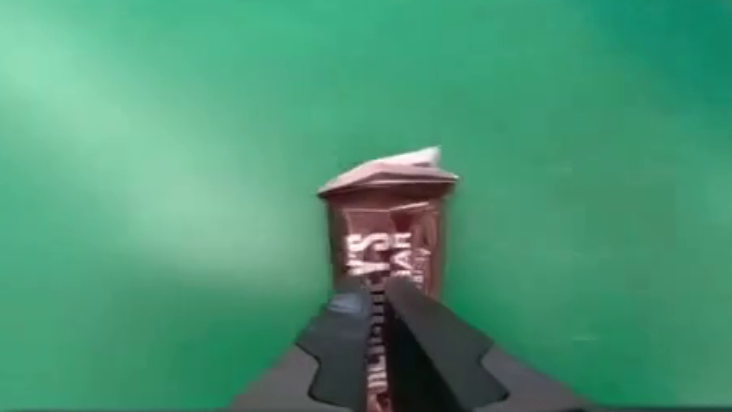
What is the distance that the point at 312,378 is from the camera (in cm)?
6.4

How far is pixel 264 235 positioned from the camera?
127 millimetres

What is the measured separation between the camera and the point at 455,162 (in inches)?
5.00

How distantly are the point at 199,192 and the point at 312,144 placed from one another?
30 millimetres

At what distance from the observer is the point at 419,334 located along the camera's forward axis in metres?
0.079

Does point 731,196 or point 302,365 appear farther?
point 731,196

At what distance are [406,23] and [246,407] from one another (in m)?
0.101

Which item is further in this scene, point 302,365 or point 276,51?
point 276,51

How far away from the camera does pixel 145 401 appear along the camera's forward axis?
0.125 meters

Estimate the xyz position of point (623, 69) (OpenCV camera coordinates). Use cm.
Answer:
(6.0, -3.2, 12.7)

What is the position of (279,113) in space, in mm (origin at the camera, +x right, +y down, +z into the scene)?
(-21, -23, 129)

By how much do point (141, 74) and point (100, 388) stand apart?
7.9 cm

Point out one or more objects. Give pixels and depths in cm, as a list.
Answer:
- candy [385, 243]: 11.8 cm

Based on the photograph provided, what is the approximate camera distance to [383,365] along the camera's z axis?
0.328ft

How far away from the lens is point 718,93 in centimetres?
12.6

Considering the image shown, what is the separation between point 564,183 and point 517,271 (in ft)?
0.076

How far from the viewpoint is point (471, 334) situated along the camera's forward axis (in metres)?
0.079

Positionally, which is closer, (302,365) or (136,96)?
(302,365)
